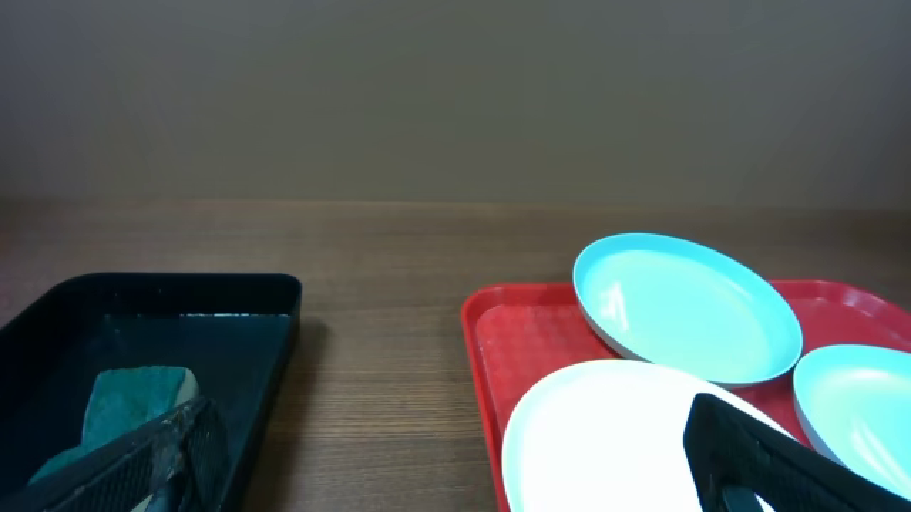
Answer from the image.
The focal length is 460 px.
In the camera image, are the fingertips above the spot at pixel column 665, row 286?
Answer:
No.
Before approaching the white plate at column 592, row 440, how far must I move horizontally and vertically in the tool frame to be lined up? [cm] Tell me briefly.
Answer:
Shift 8.8 centimetres to the right and 16.2 centimetres down.
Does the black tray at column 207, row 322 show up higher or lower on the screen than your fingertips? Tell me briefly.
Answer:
In the camera image, the black tray at column 207, row 322 appears higher than the fingertips.
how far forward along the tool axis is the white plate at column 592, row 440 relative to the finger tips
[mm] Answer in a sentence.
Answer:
For the fingertips to be even with the white plate at column 592, row 440, the arm must advance 143 millimetres.
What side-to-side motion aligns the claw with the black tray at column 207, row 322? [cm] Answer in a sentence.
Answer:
Lining my fingers up with the black tray at column 207, row 322 takes a sideways move of 20.2 centimetres to the left.
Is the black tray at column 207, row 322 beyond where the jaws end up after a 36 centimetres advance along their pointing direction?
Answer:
no
